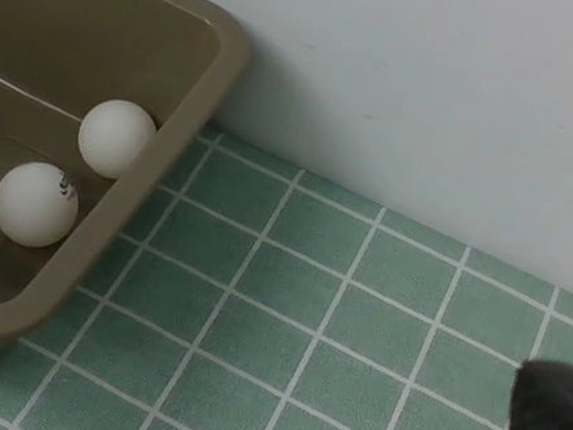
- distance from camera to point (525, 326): 0.609 meters
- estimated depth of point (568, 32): 0.530 meters
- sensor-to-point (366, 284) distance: 0.601 meters
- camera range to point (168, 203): 0.605 meters
